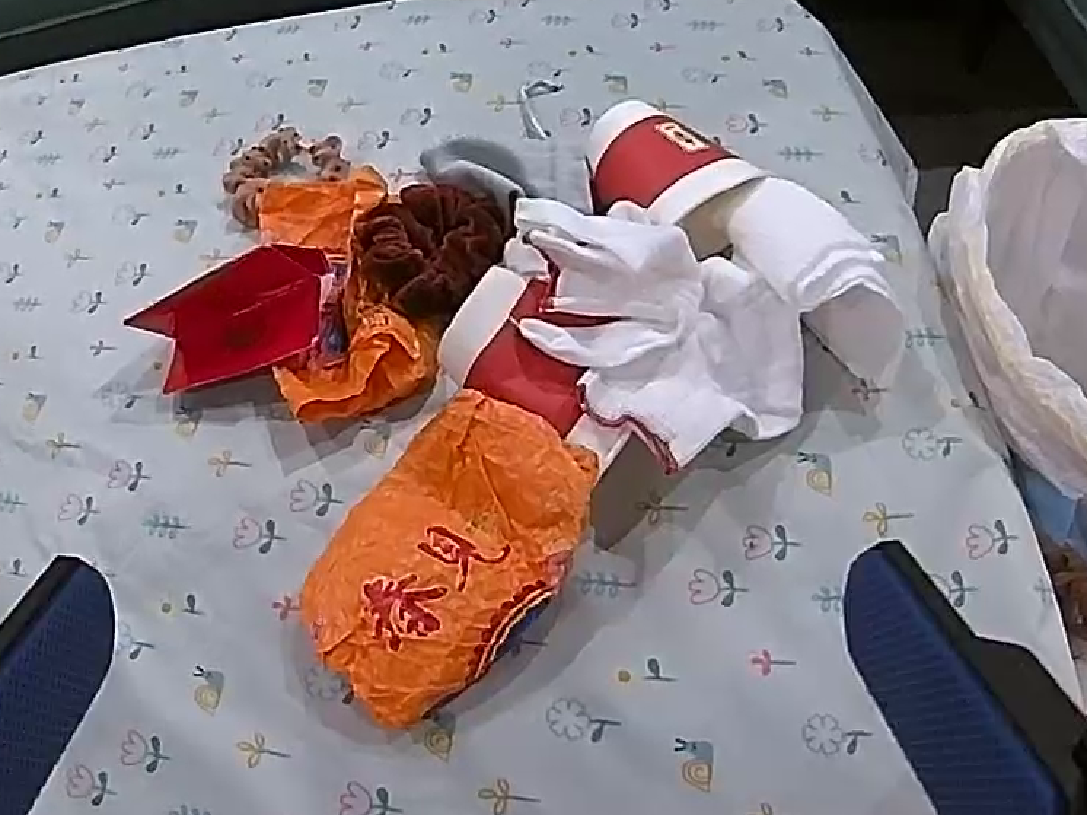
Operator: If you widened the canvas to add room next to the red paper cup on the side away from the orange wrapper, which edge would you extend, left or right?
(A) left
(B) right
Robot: B
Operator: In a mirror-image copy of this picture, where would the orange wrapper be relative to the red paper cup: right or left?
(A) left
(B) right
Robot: B
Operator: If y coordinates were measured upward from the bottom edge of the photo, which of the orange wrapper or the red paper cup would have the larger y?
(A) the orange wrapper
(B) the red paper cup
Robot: B
